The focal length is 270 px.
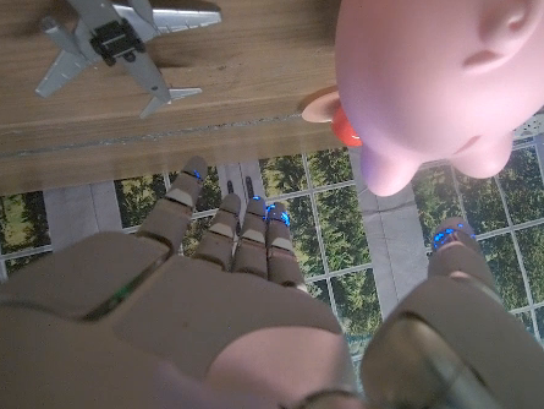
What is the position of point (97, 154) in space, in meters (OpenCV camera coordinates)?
(-0.259, -0.068, 0.435)

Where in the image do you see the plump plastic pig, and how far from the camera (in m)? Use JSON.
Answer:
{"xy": [467, 64], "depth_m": 0.102}

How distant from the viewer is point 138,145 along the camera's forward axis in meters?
0.42

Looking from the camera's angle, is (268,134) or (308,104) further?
(268,134)

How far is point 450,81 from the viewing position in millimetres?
108

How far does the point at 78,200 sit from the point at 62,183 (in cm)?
6.0

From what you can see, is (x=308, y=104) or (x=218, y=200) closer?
(x=308, y=104)

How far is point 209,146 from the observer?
488 mm

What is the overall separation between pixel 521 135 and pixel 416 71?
80.1 cm

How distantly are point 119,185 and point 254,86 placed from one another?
1.562 feet

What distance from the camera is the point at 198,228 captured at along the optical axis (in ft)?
2.13

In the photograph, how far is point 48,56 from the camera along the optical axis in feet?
0.69

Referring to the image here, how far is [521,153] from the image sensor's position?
698 millimetres

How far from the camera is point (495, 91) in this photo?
106mm

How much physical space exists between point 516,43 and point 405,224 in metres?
0.64

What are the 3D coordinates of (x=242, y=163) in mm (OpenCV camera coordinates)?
(-67, -90, 661)

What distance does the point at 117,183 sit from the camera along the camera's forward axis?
639 millimetres

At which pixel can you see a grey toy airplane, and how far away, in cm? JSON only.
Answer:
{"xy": [119, 41], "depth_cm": 15.9}

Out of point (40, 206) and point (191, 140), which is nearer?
point (191, 140)
